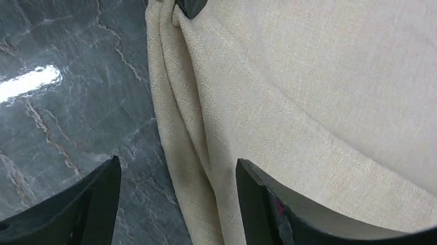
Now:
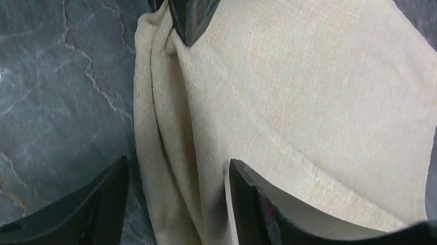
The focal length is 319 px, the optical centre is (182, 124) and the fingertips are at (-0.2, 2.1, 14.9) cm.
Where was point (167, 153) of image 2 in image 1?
[181, 112]
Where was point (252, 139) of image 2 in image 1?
[261, 104]
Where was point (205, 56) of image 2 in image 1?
[210, 28]
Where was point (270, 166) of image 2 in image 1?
[282, 131]
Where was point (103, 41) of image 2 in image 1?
[130, 22]
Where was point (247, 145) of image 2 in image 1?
[256, 109]
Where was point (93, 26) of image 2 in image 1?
[121, 9]
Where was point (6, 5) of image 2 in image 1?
out of view
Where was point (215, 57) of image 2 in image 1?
[221, 29]
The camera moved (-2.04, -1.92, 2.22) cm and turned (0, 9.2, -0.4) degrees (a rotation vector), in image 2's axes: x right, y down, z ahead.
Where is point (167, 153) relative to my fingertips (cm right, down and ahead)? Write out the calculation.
Match in image 1: (181, 112)
Lens distortion: small
Without the rotation = (181, 112) rotated by (0, -9.2, 0.4) degrees = (129, 112)
Disparity in y = 112 - 153 = -41 px
Pixels from centre = 112 - 124 = -12 px
Depth = (focal length · move down - pixels from centre · move ahead) / disparity = (319 · (-1.92) - (-12) · 2.22) / (-41) = (-612.48 - (-26.64)) / (-41) = -585.84 / (-41) = 14.3 cm
Right of the camera = (x - centre x) · depth / focal length = (167 - 182) · 14.3 / 319 = -0.7 cm
Down from the camera = (y - centre y) · depth / focal length = (153 - 124) · 14.3 / 319 = 1.3 cm
From the fingertips = (right, down, depth) - fingertips = (-0.7, 1.3, 14.3) - (-0.2, 2.1, 14.9) = (-0.5, -0.8, -0.6) cm
Between the fingers? yes
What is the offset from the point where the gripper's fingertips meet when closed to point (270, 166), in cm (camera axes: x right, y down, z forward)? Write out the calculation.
Match in image 1: (282, 131)
Lens distortion: small
Without the rotation = (282, 131) rotated by (0, -9.2, 0.4) degrees = (228, 131)
Disparity in x = 228 - 270 = -42 px
Pixels from centre = 228 - 182 = 46 px
Depth = (focal length · move right - pixels from centre · move ahead) / disparity = (319 · (-2.04) - 46 · 2.22) / (-42) = (-650.76 - 102.12) / (-42) = -752.88 / (-42) = 17.9 cm
Right of the camera = (x - centre x) · depth / focal length = (270 - 182) · 17.9 / 319 = 4.9 cm
Down from the camera = (y - centre y) · depth / focal length = (166 - 124) · 17.9 / 319 = 2.4 cm
From the fingertips = (right, down, depth) - fingertips = (4.9, 2.4, 17.9) - (-0.2, 2.1, 14.9) = (5.1, 0.3, 3.0) cm
Between the fingers? no
